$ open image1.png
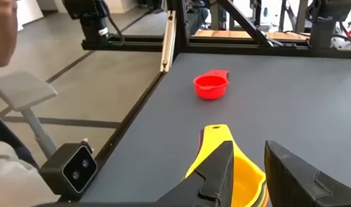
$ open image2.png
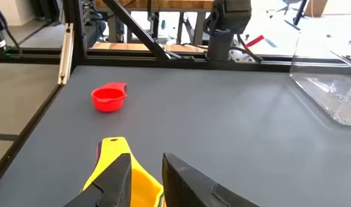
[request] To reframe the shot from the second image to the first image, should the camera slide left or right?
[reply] left
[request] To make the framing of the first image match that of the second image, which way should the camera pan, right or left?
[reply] right
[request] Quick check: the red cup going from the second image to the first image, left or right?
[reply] right
